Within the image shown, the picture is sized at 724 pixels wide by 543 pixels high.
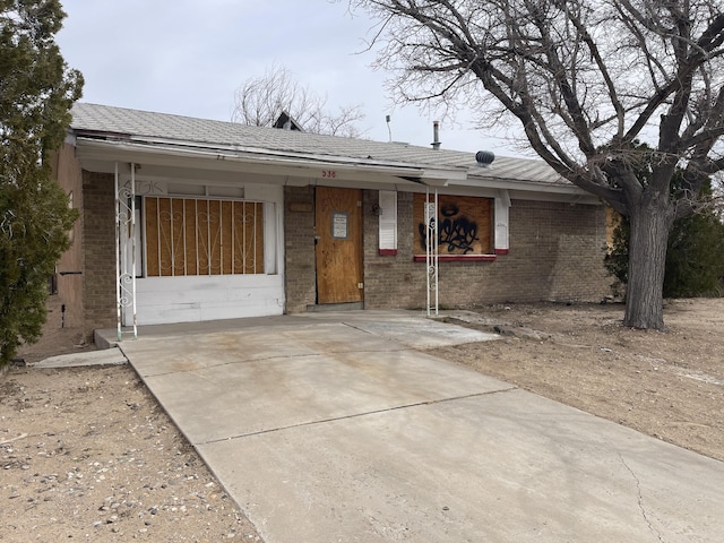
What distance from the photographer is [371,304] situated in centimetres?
1037

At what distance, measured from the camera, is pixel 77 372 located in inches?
223

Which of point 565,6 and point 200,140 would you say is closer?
point 200,140

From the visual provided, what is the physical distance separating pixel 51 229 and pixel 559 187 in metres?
10.7

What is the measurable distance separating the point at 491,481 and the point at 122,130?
20.5 feet

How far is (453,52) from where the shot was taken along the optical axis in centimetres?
978

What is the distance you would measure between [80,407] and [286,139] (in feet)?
21.7

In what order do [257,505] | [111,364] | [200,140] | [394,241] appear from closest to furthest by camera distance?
1. [257,505]
2. [111,364]
3. [200,140]
4. [394,241]

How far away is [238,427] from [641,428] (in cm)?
335

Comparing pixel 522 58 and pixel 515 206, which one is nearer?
pixel 522 58

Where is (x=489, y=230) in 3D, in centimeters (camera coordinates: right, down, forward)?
(291, -94, 1210)

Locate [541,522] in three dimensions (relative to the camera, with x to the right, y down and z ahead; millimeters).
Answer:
(971, 1357, 2869)

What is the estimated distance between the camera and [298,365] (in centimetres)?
582

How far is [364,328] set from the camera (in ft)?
26.7

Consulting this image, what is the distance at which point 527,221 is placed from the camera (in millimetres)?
12633

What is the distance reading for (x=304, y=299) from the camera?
9.61m

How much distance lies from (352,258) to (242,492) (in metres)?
7.27

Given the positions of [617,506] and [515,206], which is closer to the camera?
[617,506]

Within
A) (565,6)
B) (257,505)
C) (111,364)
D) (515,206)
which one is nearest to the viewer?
(257,505)

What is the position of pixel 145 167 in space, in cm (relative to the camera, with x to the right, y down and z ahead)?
(-327, -156, 799)

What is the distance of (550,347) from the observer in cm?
761

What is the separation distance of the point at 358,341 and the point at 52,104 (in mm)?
4472

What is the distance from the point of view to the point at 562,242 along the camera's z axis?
1320 centimetres
